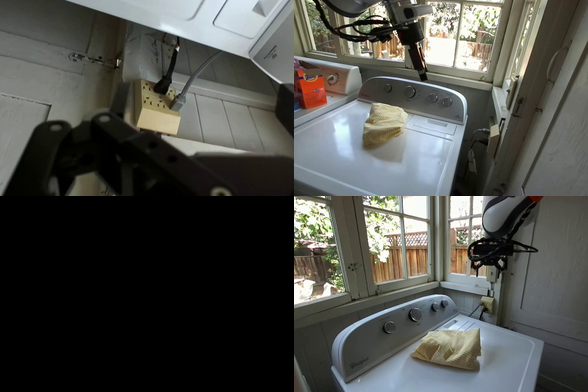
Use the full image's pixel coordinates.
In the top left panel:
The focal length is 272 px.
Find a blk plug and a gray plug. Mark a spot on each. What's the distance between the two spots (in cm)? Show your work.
Blk plug: pixel (164, 85), depth ≈ 54.7 cm
Gray plug: pixel (177, 102), depth ≈ 52.6 cm
Gap across the image ≈ 4.0 cm
Depth gap = 54.7 - 52.6 = 2.1 cm
Distance = sqrt(gap across the image^2 + depth gap^2) = sqrt(4.0^2 + 2.1^2) = 4.5 cm
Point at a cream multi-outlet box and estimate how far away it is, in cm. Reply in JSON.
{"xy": [158, 118], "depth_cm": 51.9}
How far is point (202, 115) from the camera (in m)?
0.683
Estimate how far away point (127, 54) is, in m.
0.671
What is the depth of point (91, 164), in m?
0.115
